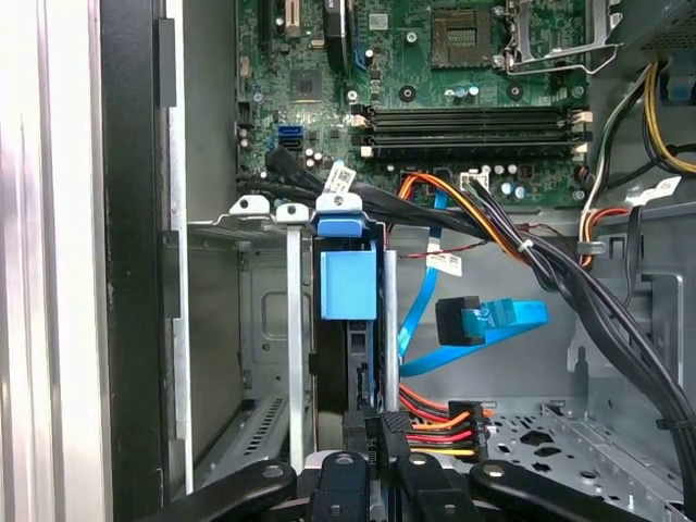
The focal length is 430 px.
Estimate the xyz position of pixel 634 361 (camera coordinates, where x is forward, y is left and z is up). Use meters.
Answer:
(0.194, -0.131, -0.043)

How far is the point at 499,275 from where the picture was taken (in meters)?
0.320

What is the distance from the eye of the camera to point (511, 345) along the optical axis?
1.049 feet

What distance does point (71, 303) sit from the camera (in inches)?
13.03

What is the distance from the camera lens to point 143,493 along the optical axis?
151 millimetres

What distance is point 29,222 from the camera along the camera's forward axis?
1.084ft

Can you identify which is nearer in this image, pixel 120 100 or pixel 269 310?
pixel 120 100

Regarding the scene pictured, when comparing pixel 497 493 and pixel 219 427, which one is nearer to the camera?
pixel 497 493

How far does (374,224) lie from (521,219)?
0.583 ft

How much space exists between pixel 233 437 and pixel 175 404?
98 mm

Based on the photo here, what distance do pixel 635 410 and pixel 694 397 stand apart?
0.061m

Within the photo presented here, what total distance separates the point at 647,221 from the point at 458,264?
0.104 metres

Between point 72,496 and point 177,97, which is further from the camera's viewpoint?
point 72,496

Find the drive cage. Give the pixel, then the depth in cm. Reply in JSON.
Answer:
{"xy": [252, 327], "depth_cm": 32.1}

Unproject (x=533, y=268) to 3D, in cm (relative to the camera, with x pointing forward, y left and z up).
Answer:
(24.8, -10.8, -0.1)

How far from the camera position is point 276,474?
104 millimetres

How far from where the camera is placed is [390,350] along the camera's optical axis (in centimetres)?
17.4

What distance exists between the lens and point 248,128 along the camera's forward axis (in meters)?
0.301
